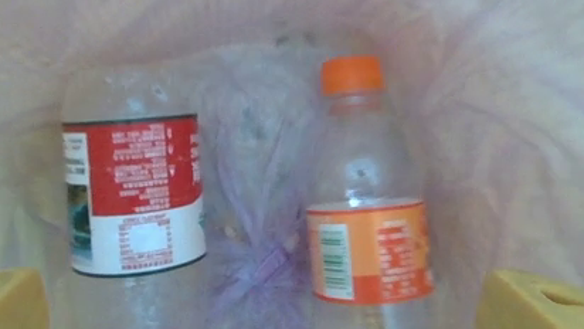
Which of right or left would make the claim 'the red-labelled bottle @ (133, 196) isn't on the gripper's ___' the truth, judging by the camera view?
right

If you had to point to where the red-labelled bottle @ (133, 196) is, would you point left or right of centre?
left

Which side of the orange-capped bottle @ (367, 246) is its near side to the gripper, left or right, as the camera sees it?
left

